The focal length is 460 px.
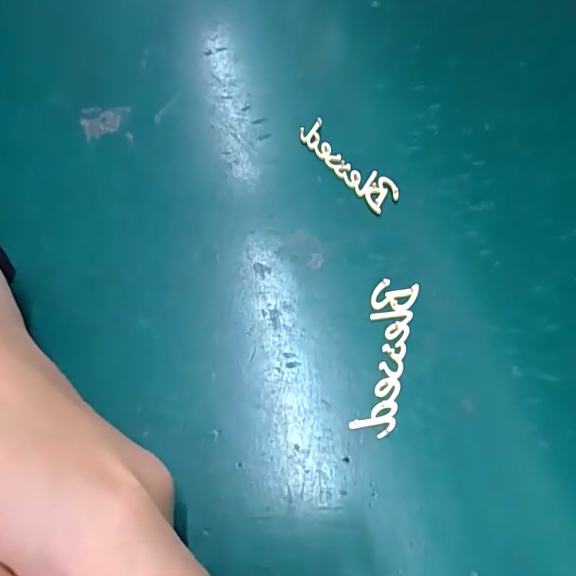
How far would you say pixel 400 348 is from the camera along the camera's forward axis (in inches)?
7.21

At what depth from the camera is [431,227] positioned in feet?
0.703

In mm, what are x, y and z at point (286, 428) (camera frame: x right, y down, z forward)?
(-1, 52, 170)

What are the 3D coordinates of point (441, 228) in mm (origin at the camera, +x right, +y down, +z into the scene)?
(72, -28, 214)

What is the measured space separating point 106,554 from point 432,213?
0.187 metres

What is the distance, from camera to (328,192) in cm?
22.4

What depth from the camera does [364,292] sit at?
196 mm

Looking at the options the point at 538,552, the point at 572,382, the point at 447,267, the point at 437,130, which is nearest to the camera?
the point at 538,552

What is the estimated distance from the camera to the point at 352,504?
156 mm

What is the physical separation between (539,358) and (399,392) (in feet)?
0.192

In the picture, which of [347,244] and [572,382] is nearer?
[572,382]

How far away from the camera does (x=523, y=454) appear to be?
6.45 inches

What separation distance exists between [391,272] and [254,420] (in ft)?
0.284

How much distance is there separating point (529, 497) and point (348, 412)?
67 mm

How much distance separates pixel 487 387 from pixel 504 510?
4.3 centimetres

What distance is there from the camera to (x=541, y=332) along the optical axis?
0.187 meters

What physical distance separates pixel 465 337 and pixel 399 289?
33mm

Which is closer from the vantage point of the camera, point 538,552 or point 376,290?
point 538,552

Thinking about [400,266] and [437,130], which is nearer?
[400,266]

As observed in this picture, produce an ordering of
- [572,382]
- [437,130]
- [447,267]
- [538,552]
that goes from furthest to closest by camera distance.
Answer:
1. [437,130]
2. [447,267]
3. [572,382]
4. [538,552]

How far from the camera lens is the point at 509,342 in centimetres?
18.5

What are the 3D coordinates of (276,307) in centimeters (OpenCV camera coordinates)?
(-0.5, 0.8, 19.4)

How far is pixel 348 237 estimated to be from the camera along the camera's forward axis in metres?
0.211
